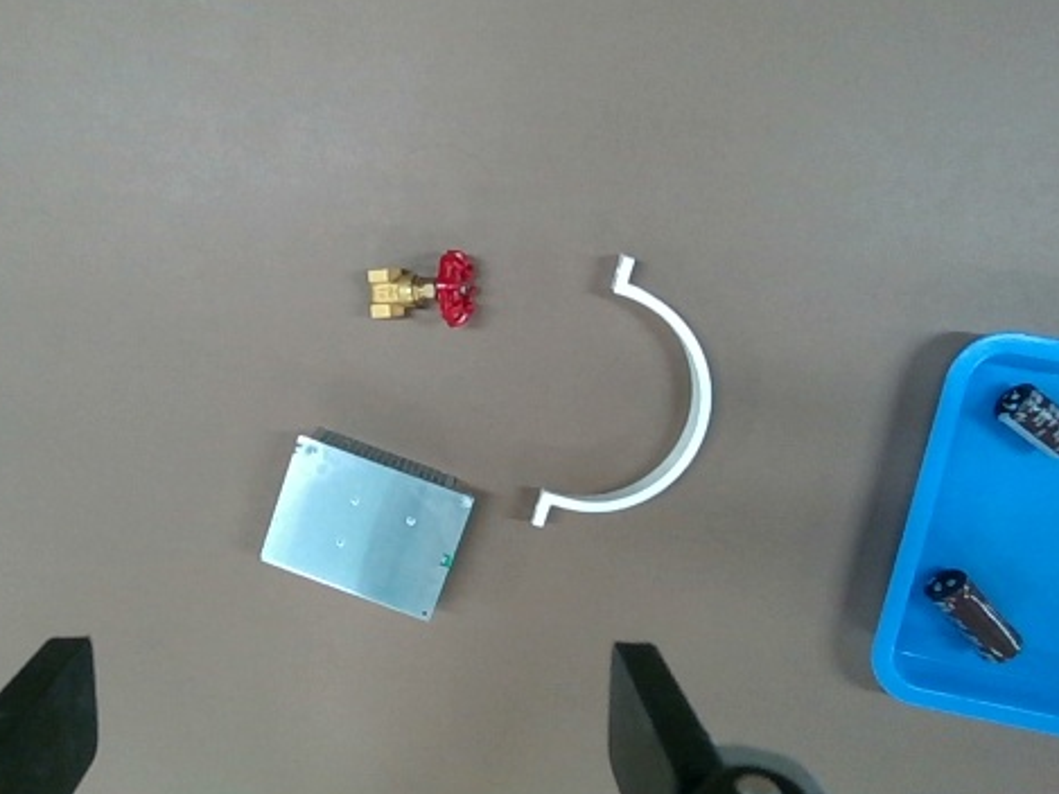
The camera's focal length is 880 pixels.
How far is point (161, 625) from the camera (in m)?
0.684
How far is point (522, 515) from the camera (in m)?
0.640
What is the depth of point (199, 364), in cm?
65.2
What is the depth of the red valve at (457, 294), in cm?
59.5
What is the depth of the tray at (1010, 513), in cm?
59.1
